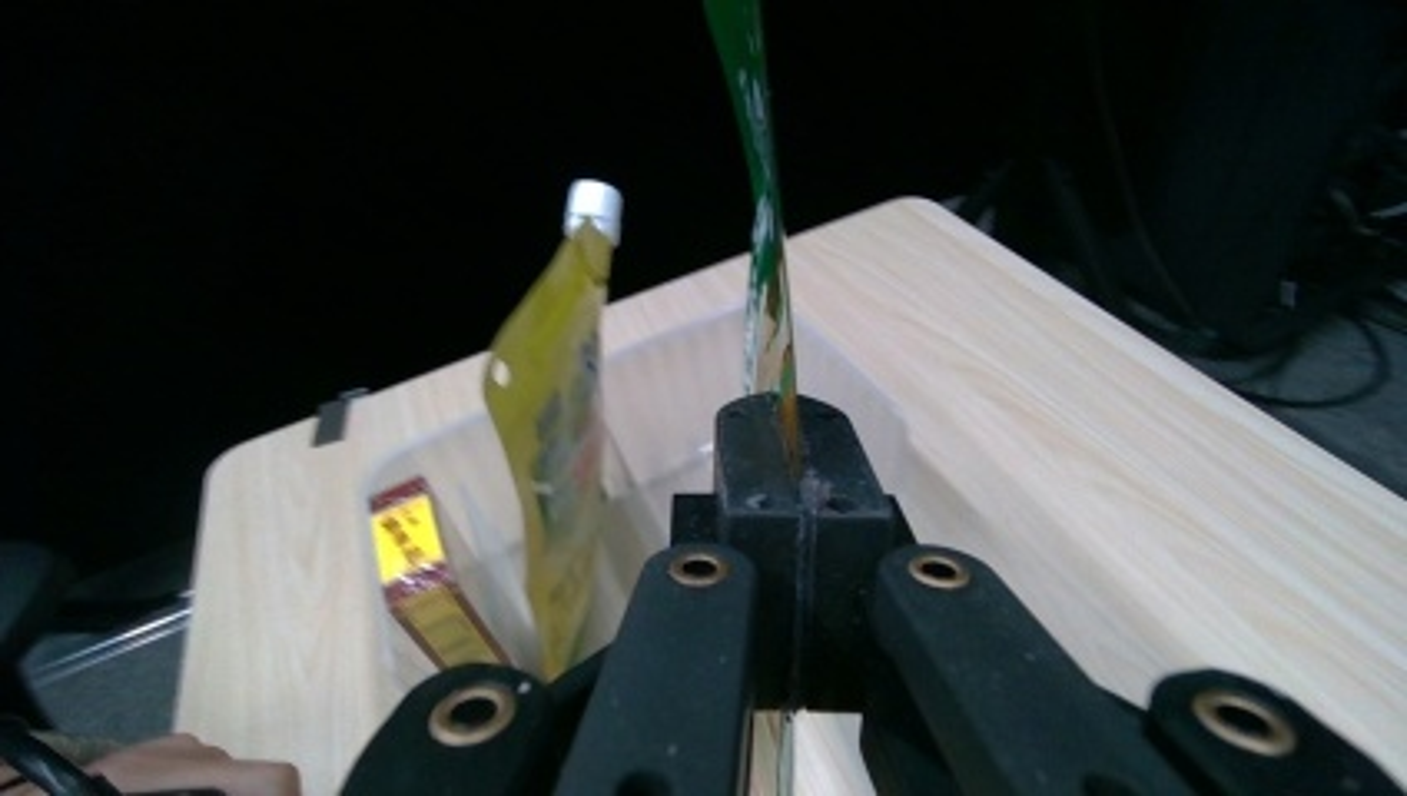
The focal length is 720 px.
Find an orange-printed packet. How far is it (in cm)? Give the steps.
Location: (423, 592)
Endpoints: (386, 602), (453, 572)
Size in the image = √((453 − 386)² + (602 − 572)²) = 73 px
Real size ≈ 2.4 cm
Distance from the camera = focal length × real size / size in the image = 720 × 2.4 / 73 = 23.7 cm
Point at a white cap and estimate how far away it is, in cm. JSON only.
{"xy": [592, 200], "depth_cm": 29.2}
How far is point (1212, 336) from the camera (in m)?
1.315
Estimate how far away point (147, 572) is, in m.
1.128
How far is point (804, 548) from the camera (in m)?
0.078
